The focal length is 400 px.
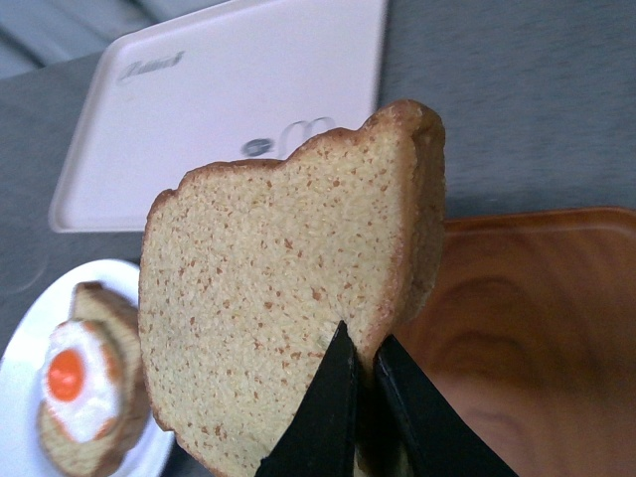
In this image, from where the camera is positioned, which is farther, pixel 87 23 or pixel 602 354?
pixel 87 23

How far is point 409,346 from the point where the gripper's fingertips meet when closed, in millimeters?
159

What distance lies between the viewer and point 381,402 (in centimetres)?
8.2

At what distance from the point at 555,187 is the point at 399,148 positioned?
0.200 meters

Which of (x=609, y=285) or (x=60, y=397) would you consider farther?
(x=60, y=397)

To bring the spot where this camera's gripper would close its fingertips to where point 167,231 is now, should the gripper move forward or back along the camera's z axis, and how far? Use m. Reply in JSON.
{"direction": "forward", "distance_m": 0.046}

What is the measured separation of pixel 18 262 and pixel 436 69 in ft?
1.661

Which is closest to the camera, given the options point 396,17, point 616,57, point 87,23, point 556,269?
point 556,269

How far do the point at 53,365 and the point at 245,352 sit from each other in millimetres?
277

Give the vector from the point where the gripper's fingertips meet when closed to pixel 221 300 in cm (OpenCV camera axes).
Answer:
(-3.8, -0.4, 2.4)

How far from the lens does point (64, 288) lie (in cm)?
36.1

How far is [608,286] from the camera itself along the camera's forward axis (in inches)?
8.32

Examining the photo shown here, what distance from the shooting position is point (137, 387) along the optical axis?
28.7 cm

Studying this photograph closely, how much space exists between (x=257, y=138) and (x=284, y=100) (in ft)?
0.137

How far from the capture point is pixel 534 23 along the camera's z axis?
28.4 cm

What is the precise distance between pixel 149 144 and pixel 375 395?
41.5 centimetres

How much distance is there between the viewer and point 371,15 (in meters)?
0.343

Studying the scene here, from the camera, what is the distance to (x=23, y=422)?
352 mm

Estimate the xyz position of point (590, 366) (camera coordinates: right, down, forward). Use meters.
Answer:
(0.142, 0.064, 0.205)

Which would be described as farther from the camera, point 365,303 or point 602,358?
point 602,358

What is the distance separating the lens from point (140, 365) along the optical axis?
0.286m

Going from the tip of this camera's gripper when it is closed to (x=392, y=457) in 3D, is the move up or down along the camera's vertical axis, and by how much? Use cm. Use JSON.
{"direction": "down", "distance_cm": 1.9}

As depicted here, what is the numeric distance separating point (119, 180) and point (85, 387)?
0.226 m

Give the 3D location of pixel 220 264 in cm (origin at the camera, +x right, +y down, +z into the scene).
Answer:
(-3.1, 0.7, 12.5)

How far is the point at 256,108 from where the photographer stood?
1.212 feet

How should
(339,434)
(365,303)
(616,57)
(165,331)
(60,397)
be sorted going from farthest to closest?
(60,397) → (616,57) → (165,331) → (365,303) → (339,434)

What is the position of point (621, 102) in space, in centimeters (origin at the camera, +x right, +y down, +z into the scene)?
(18.8, -8.7, 24.3)
